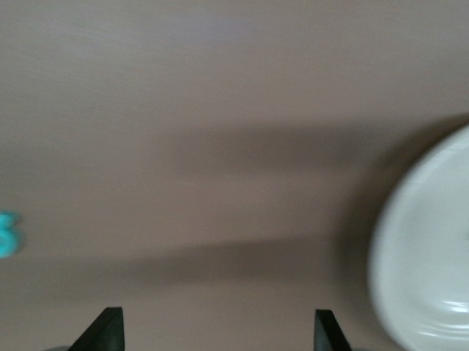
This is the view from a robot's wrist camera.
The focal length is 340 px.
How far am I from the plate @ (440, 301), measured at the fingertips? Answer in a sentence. It measures 19.1 cm.
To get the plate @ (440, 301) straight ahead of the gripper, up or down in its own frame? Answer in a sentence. Move down.
